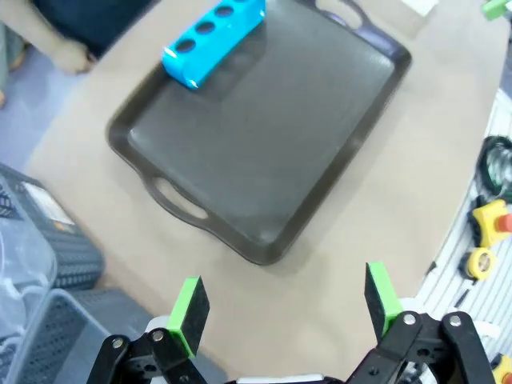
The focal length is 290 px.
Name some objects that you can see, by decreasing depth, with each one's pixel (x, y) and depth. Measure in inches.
1. coiled black cable: [494, 161]; 19.4 in
2. dark gray serving tray: [246, 158]; 14.6 in
3. blue rack with holes: [190, 59]; 13.0 in
4. gray plastic basket: [62, 344]; 11.8 in
5. gray plastic basket: [79, 264]; 11.3 in

